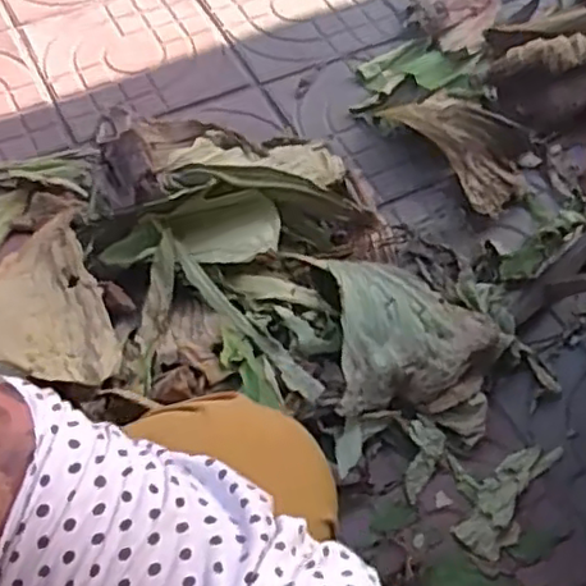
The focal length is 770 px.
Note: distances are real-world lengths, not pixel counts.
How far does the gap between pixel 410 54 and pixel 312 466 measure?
1.030m

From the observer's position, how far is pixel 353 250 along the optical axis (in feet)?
3.453

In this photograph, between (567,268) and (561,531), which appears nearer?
(561,531)

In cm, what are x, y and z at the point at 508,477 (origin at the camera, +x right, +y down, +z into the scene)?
(25.8, 22.1, 91.9)

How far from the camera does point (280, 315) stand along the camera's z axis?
949mm

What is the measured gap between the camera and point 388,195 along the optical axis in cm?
116.9

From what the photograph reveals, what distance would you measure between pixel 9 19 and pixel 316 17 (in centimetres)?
54.5

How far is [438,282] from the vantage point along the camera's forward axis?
1.064 meters

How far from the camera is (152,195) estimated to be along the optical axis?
0.939 meters

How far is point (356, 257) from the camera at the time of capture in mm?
1053

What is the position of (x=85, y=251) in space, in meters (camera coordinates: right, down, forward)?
(-0.257, -0.052, 0.960)

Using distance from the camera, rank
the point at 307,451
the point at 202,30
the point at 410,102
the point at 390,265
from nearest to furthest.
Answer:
the point at 307,451 → the point at 390,265 → the point at 410,102 → the point at 202,30

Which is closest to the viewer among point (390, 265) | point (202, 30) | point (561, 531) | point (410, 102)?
point (561, 531)

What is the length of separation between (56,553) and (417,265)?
32.49 inches

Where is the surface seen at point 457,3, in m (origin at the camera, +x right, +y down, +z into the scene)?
(0.301, -0.531, 1.376)

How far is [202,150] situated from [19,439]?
787 mm

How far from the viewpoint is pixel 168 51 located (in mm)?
1337

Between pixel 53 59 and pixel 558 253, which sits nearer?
pixel 558 253

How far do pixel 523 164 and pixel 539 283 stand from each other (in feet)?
0.795

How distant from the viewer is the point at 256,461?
1.379ft

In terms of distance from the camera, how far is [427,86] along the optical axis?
124.3 centimetres

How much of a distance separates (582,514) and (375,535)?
0.828ft

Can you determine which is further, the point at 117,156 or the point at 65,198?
the point at 65,198
